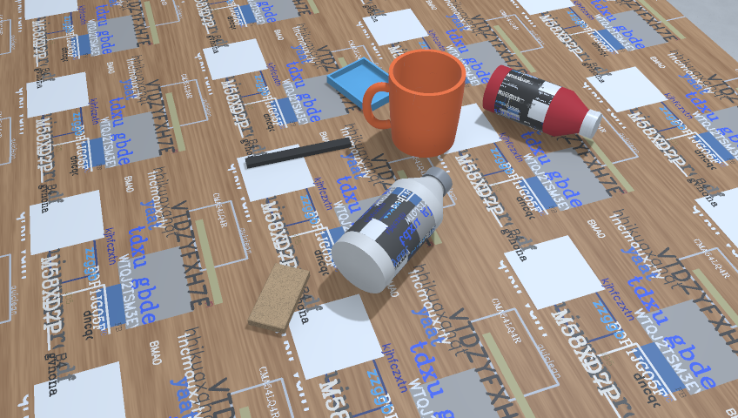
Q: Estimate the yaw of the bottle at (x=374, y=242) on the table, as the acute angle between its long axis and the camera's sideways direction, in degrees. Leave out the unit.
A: 54
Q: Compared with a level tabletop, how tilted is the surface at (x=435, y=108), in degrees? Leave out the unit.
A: 89
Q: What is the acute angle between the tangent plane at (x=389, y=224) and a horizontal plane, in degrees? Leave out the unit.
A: 15
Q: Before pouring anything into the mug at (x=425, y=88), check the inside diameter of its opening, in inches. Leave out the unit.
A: 3
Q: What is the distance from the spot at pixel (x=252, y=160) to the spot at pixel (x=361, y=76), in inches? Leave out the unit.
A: 8
